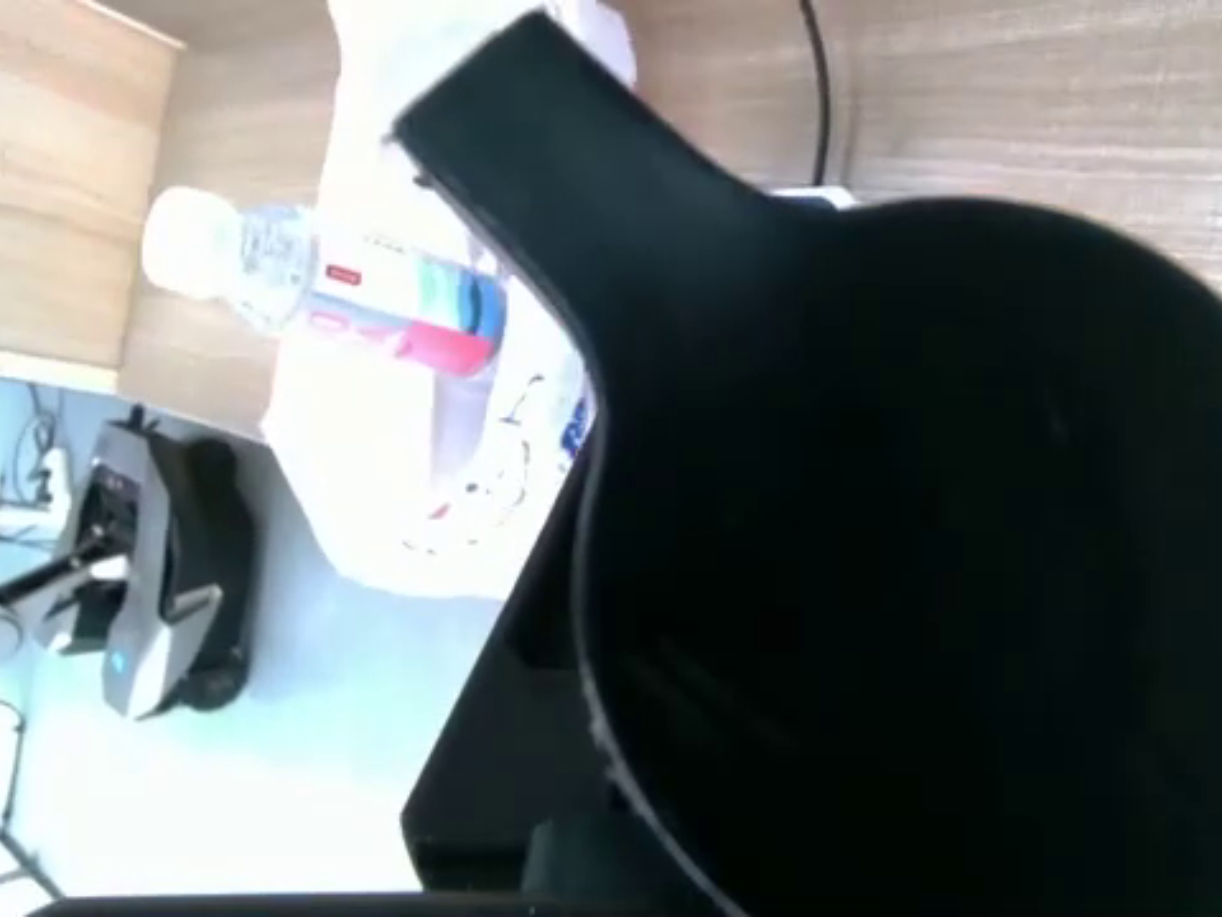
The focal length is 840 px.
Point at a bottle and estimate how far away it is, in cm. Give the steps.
Location: (301, 271)
Edges: (313, 327), (336, 227)
Apparent size = √((336 - 313)² + (327 - 227)²) = 103 px
Actual size ≈ 4.3 cm
Distance from the camera = focal length · actual size / apparent size = 840 · 4.3 / 103 = 35.1 cm
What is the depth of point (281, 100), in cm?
69.7
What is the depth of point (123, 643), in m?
1.696
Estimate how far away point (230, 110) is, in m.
0.745
